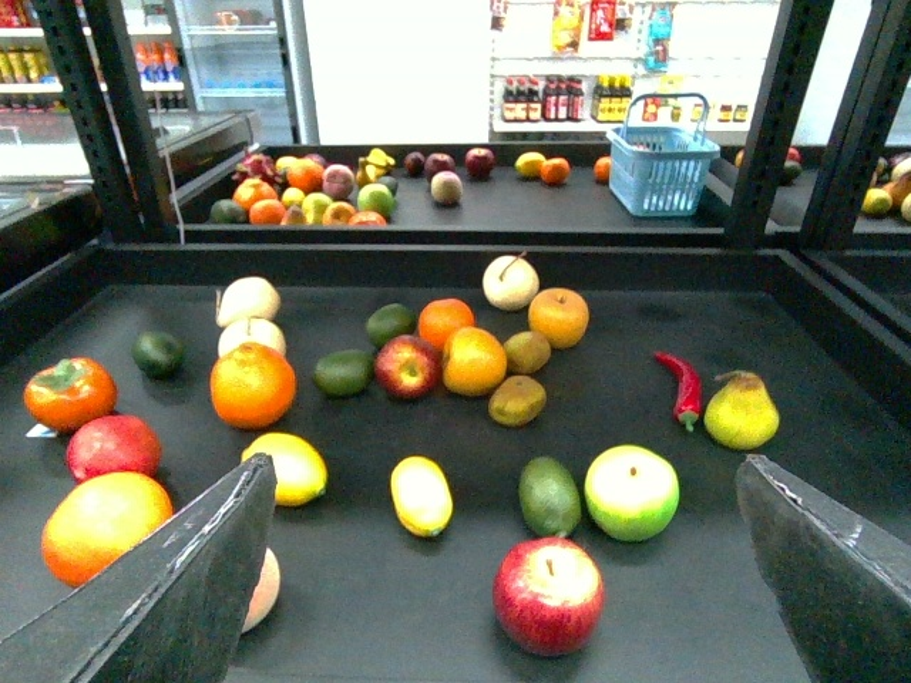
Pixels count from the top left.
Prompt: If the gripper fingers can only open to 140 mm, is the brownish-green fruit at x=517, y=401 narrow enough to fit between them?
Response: yes

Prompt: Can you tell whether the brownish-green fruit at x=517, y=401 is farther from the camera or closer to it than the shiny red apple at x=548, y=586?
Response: farther

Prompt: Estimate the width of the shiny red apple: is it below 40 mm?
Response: no

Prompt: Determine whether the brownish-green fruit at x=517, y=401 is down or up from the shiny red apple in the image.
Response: up

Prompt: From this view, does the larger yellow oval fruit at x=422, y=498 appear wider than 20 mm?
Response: yes

